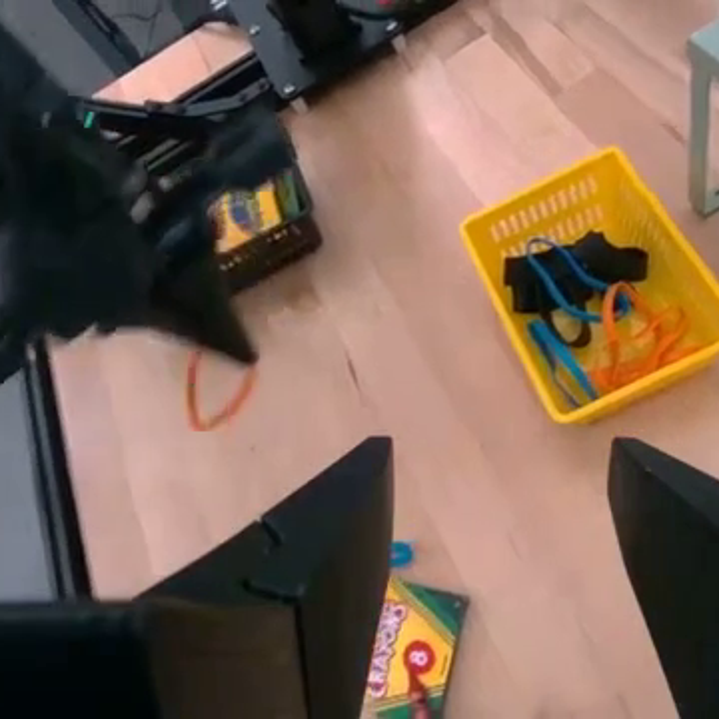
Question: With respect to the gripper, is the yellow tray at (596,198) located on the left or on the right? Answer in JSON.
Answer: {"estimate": "right"}

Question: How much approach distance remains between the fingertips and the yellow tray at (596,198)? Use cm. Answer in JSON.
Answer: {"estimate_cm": 34}

